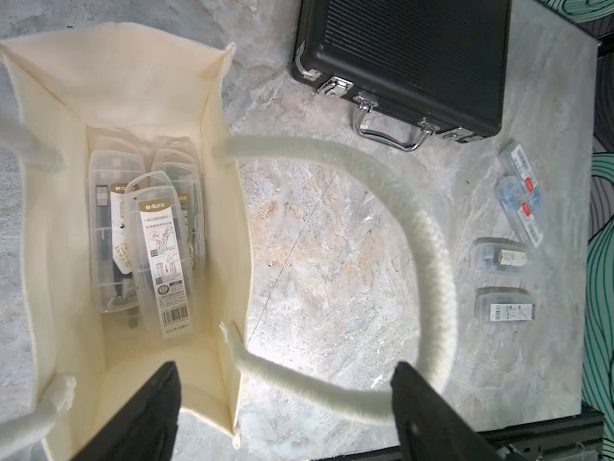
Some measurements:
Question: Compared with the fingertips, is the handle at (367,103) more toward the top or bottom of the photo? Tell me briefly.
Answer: The handle at (367,103) is closer to the top edge than the fingertips.

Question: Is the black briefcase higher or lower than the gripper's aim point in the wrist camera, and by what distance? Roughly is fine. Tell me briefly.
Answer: 9 centimetres up in the wrist view.

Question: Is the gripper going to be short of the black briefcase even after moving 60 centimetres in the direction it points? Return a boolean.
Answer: False

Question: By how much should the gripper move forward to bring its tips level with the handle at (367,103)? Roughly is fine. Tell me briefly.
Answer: Approximately 32 centimetres.

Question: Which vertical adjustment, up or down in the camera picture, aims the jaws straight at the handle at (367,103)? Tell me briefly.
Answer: Nudge it up.

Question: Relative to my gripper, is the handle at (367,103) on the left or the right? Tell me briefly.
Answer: I'd say right.

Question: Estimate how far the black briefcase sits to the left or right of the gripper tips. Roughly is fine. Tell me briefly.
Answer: For the black briefcase: 14 centimetres to the right.

